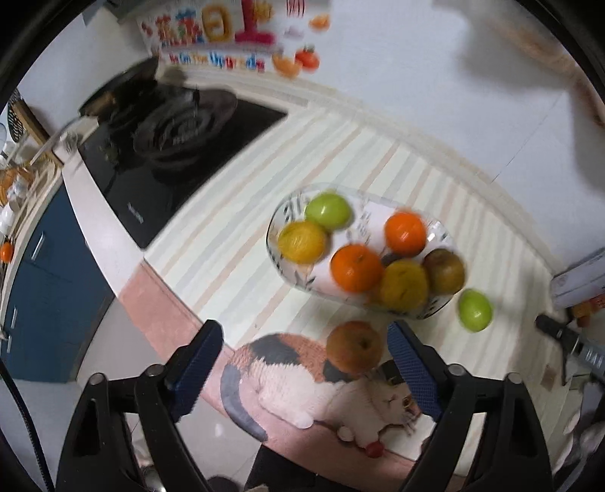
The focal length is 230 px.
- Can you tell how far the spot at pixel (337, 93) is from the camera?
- Roughly 39.7 cm.
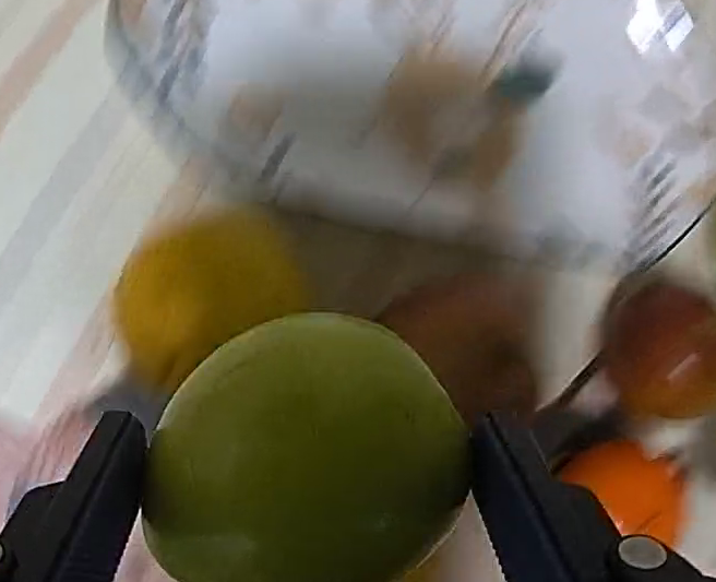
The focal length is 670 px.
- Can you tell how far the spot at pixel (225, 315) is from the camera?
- Roughly 19.4 cm.
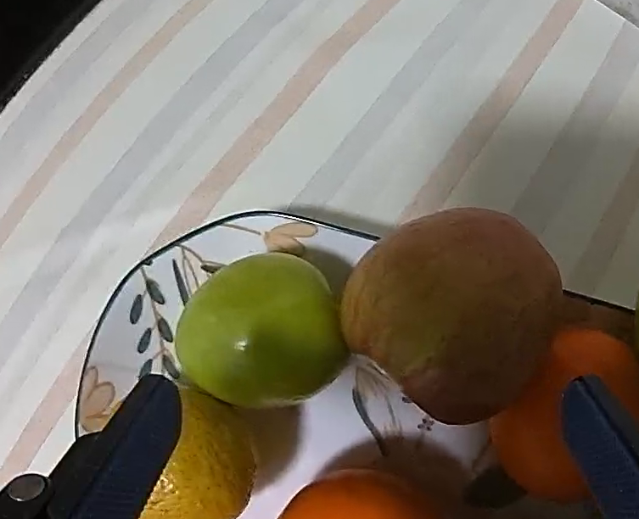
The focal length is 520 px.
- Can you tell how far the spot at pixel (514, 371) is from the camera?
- Roughly 13.7 cm.
